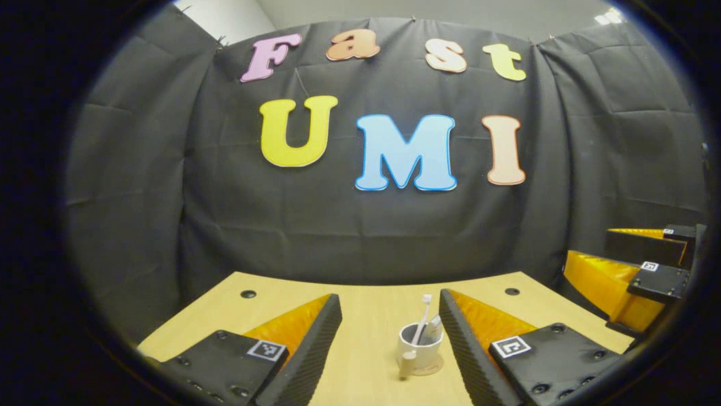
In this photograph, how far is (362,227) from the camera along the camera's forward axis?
0.604 m

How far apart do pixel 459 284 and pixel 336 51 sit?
905mm

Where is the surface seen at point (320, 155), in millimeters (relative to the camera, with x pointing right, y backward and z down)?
(-112, -584, -147)

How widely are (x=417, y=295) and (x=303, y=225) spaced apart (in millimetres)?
384

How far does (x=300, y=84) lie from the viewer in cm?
57.1

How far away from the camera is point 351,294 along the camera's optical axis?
52.8 cm

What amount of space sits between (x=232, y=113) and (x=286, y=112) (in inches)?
8.77

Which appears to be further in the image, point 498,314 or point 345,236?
point 345,236

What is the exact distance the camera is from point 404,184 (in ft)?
1.847

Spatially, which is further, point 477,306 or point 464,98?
point 464,98

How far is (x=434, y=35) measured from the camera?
49.9 cm

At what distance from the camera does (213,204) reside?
0.623 meters

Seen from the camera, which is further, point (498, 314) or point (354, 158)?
point (354, 158)

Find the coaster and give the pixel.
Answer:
(428, 369)

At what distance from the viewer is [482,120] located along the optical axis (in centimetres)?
52.6

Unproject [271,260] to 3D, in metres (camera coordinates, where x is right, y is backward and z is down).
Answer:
(-0.289, -0.639, 0.209)

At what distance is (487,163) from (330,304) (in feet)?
2.000

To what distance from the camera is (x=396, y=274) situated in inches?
24.10
